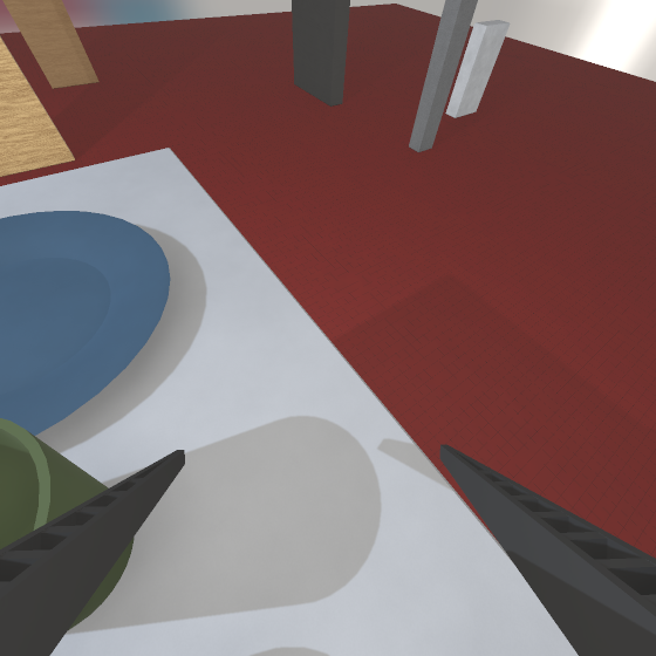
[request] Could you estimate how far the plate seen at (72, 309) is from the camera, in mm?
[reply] about 228 millimetres
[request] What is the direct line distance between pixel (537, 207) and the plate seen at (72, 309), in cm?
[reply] about 179.7 centimetres
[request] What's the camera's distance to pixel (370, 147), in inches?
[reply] about 67.8 inches
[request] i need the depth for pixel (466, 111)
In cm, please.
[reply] about 204.1 centimetres
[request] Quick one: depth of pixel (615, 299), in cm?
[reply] about 112.2 centimetres
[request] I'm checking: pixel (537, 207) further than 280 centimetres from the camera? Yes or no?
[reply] no
